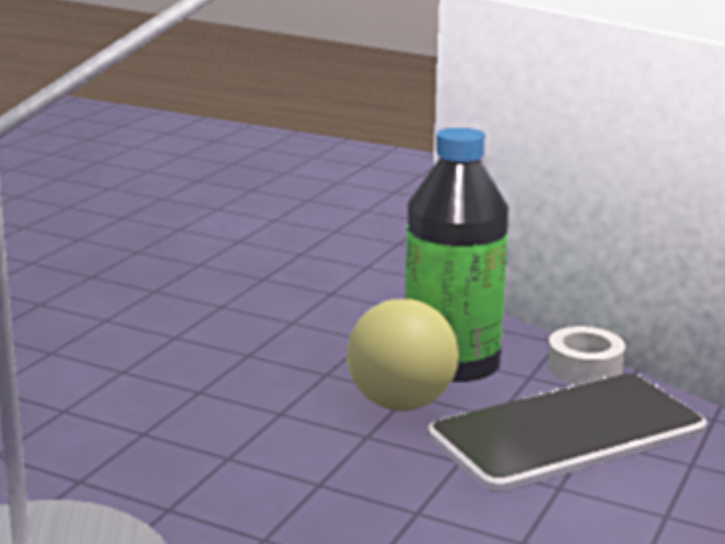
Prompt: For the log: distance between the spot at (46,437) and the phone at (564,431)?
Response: 29.8 cm

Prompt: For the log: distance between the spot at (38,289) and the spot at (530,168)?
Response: 37.1 cm

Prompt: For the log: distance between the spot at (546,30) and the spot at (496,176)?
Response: 11.4 cm

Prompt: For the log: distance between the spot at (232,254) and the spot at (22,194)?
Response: 24.4 cm

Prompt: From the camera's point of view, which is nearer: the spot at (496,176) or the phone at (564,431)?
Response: the phone at (564,431)

